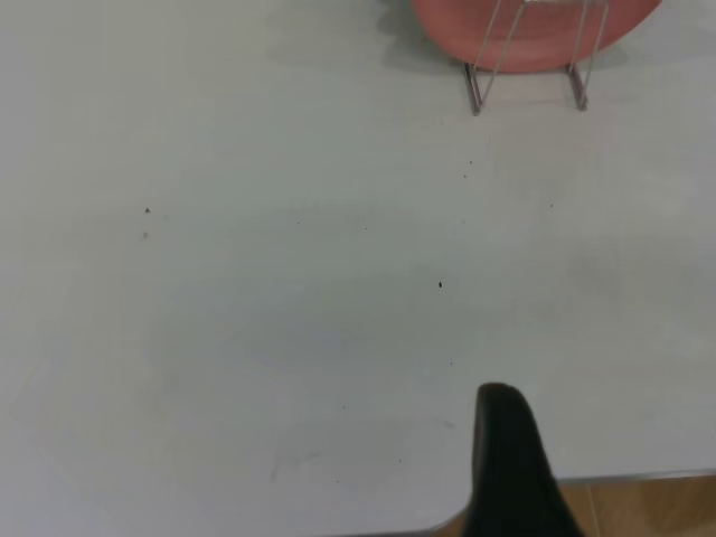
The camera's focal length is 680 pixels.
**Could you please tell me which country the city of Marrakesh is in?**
Marrakesh is in Morocco.

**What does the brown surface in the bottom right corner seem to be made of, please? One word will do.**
Wood

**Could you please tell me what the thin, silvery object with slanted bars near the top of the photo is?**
A wire rack

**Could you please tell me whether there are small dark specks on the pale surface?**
Yes, several small dark specks are scattered across the pale surface.

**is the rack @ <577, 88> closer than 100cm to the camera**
yes

